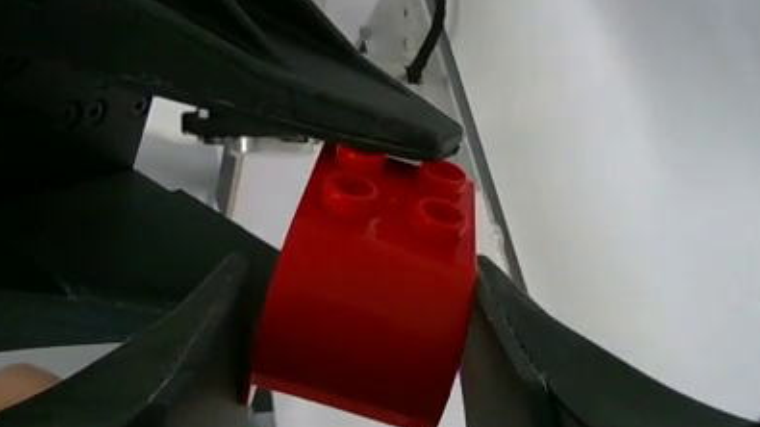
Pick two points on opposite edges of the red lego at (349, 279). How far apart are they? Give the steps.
Physical size ≈ 3.2 cm
Edges: (282, 257), (468, 319)
Apparent size = √((468 − 282)² + (319 − 257)²) = 196 px
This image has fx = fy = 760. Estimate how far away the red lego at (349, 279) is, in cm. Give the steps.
Depth = focal length × physical size ÷ apparent size = 760 × 3.2 ÷ 196 = 12.4 cm
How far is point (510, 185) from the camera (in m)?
0.456
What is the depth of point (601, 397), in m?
0.078
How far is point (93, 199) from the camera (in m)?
0.180
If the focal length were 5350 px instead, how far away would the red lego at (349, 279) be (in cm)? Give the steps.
Depth = focal length × physical size ÷ apparent size = 5350 × 3.2 ÷ 196 = 87.3 cm
